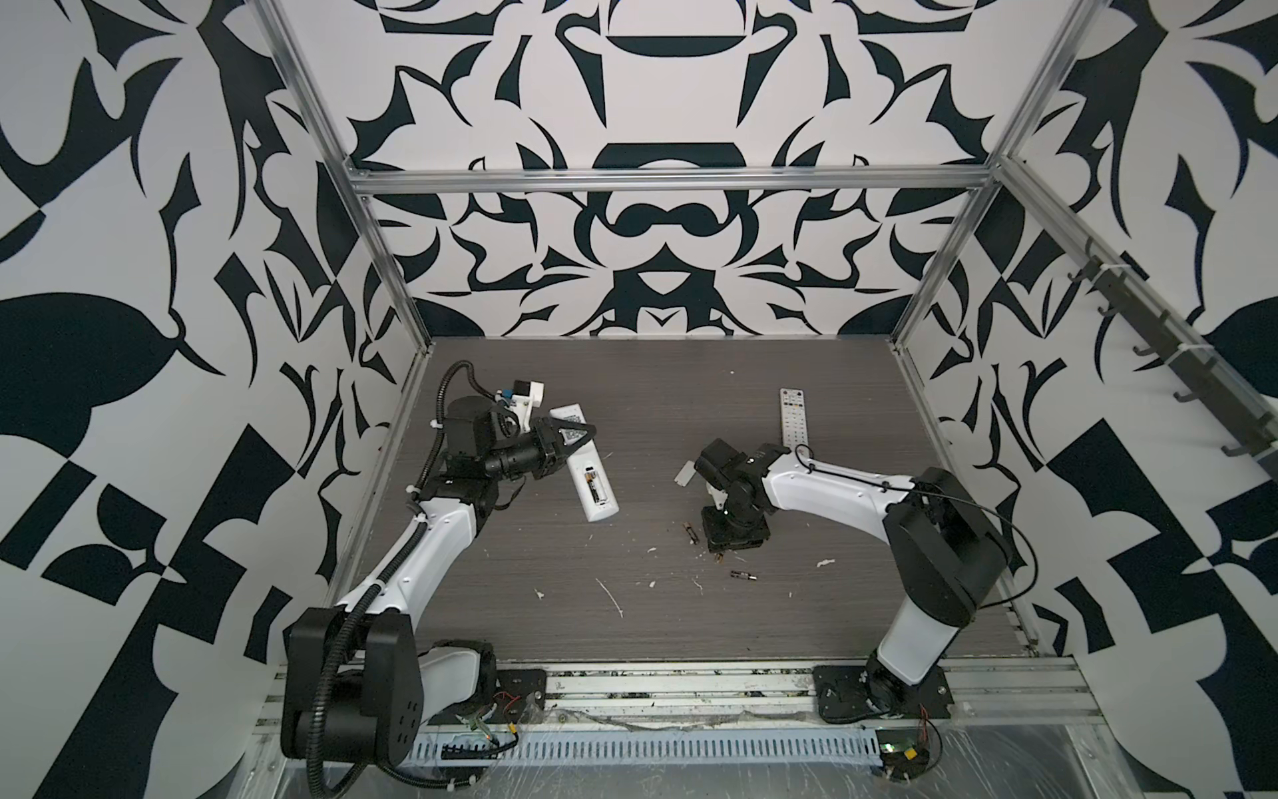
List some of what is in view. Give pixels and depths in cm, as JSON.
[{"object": "aluminium frame crossbar", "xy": [359, 180], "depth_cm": 93.9}, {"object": "small circuit board with wires", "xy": [904, 754], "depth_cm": 71.0}]
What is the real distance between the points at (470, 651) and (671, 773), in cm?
32.7
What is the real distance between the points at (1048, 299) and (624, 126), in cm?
77.2
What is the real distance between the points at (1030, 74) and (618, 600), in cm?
110.9
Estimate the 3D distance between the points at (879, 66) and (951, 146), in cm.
22.2
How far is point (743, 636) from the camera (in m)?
0.81
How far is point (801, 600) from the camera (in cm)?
84.8
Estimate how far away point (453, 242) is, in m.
1.07
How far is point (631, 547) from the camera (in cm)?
90.1
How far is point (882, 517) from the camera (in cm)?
50.6
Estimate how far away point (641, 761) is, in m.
0.70
